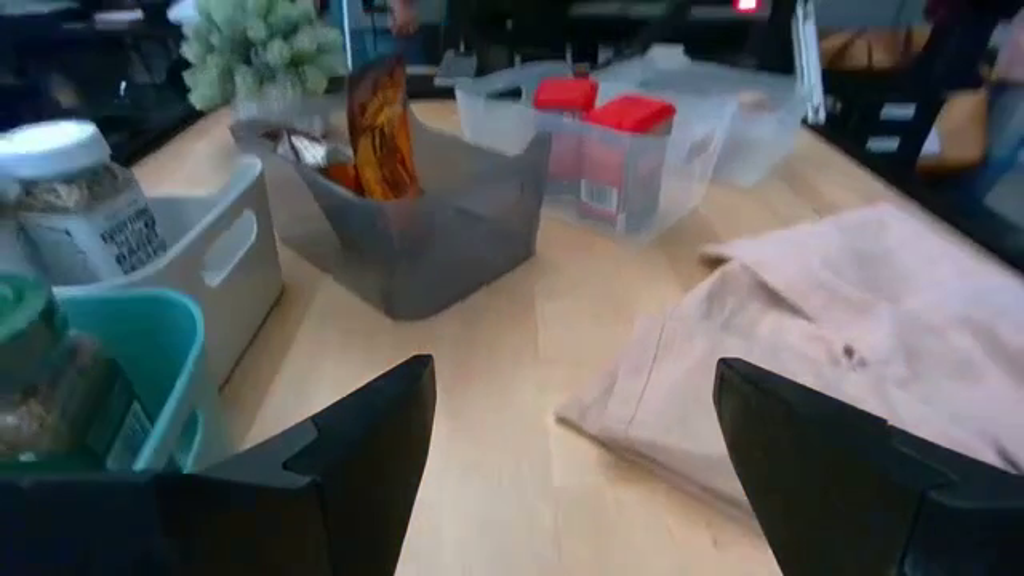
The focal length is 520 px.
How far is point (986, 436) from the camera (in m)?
0.226
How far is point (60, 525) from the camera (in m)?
0.036
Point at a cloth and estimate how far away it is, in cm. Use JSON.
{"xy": [852, 301], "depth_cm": 29.0}
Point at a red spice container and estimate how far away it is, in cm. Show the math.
Position in the image: (624, 159)
Opposite edges: (610, 225), (632, 95)
Apparent size = sqrt((632 - 610)**2 + (225 - 95)**2) = 132 px
Physical size ~ 9.7 cm
Distance from the camera = focal length * physical size / apparent size = 520 * 9.7 / 132 = 38.2 cm
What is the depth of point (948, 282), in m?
0.298
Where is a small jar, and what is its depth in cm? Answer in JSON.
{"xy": [87, 218], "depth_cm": 26.2}
